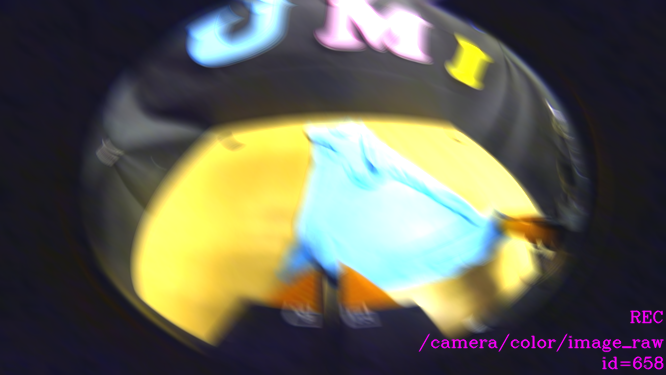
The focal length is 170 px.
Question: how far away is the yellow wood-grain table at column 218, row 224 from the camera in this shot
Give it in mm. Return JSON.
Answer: {"result_mm": 232}

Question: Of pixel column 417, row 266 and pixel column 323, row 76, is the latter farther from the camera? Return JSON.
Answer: {"result": true}

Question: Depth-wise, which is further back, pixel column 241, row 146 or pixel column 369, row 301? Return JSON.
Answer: {"result": "pixel column 241, row 146"}

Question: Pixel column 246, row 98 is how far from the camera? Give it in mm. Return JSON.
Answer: {"result_mm": 408}

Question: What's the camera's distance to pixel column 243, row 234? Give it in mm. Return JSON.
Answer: {"result_mm": 222}

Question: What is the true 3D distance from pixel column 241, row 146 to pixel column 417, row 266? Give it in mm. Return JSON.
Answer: {"result_mm": 526}

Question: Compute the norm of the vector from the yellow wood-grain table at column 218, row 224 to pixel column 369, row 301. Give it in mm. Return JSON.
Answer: {"result_mm": 265}

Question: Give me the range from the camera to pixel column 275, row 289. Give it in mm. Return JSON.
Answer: {"result_mm": 163}

